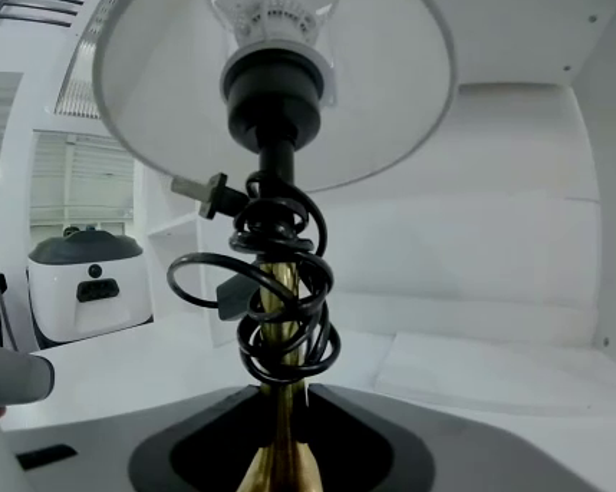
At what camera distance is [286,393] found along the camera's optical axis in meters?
0.09

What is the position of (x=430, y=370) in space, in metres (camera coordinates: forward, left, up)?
(0.259, -0.180, -0.170)

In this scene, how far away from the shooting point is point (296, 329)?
0.09 meters

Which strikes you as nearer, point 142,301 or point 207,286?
point 207,286

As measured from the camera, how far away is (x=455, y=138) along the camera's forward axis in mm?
370

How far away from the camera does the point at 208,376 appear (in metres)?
0.26

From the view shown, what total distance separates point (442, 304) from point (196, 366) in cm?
45.8

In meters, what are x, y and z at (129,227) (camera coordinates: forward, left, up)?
(3.733, 3.695, 0.533)

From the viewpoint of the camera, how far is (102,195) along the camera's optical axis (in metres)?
3.17

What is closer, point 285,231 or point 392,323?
point 285,231

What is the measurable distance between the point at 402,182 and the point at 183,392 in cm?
51.9

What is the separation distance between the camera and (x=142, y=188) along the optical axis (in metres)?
0.50

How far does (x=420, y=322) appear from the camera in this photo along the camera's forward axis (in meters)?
0.39

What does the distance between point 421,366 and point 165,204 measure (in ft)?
2.30

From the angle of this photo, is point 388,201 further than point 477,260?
Yes

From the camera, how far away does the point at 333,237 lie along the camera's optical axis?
500 mm

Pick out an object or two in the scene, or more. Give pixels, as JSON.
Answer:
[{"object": "lamp", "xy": [279, 111]}]

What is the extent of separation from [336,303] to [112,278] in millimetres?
875
